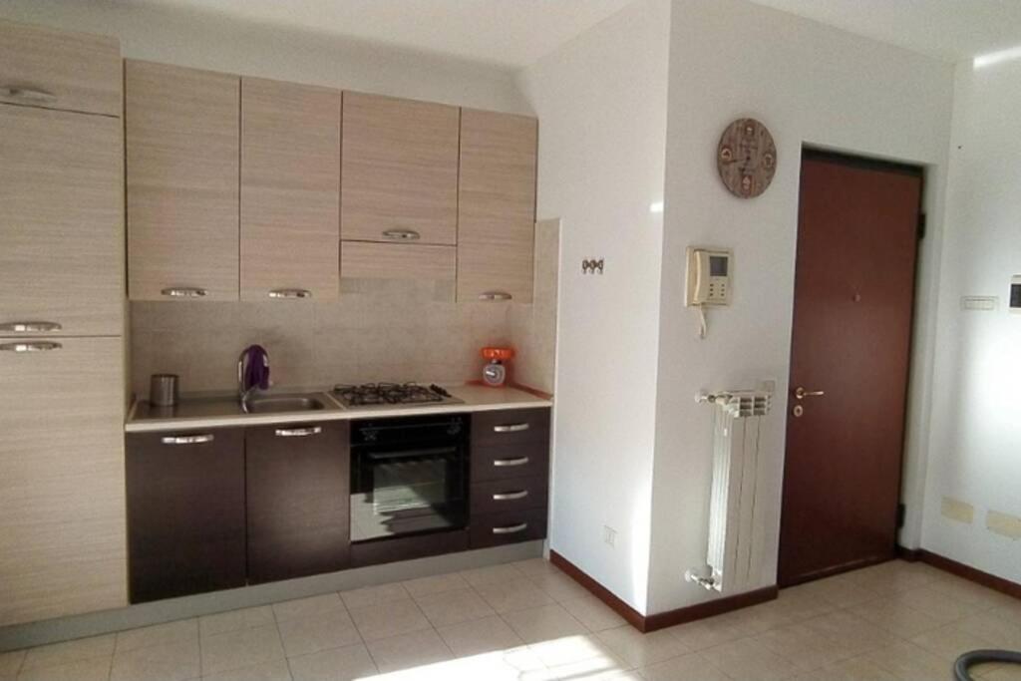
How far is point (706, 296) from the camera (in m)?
2.691
